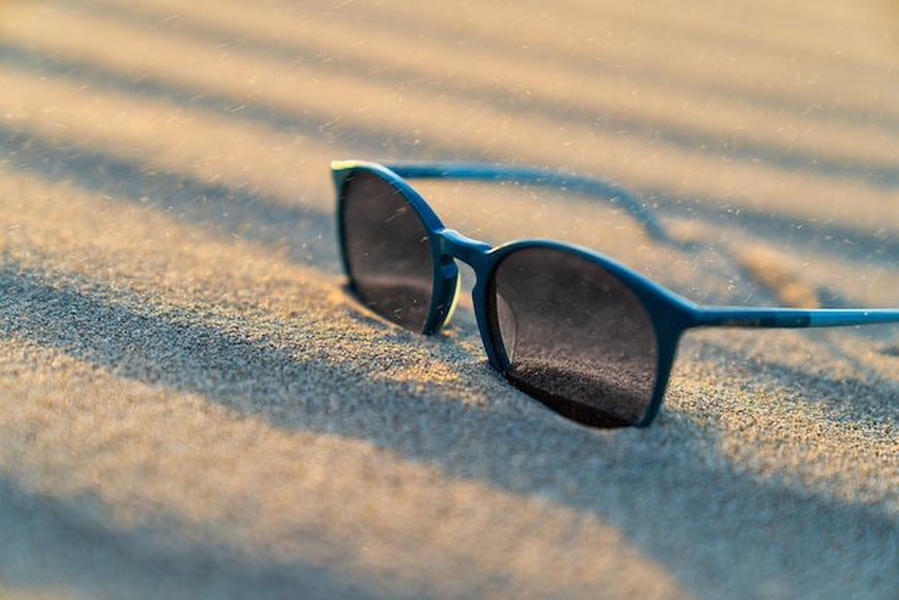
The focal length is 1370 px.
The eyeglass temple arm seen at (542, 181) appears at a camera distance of 20.8 inches.
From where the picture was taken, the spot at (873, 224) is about 20.8 inches away.
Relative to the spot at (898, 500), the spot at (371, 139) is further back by 9.8 inches.
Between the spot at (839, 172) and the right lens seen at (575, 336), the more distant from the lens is the spot at (839, 172).
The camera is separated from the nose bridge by 14.1 inches.
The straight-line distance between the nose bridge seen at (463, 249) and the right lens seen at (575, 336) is 1.6 inches.
